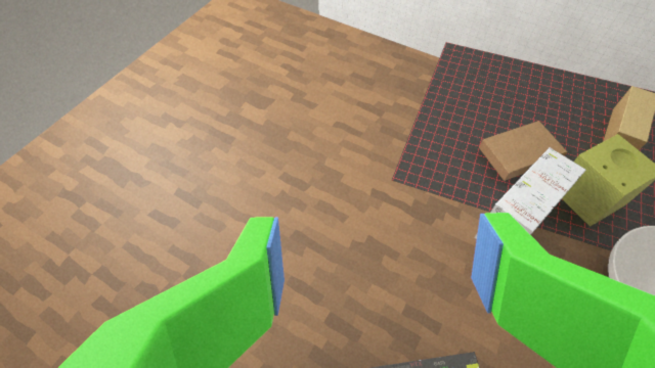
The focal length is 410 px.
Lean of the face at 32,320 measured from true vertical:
90 degrees
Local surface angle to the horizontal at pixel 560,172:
0 degrees
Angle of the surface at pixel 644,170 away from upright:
89 degrees
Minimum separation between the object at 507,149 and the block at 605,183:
2.9 centimeters
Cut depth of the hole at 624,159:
0.5 centimeters
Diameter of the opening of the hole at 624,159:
3.2 centimeters
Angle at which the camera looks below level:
56 degrees
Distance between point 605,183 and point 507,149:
12.9 centimeters
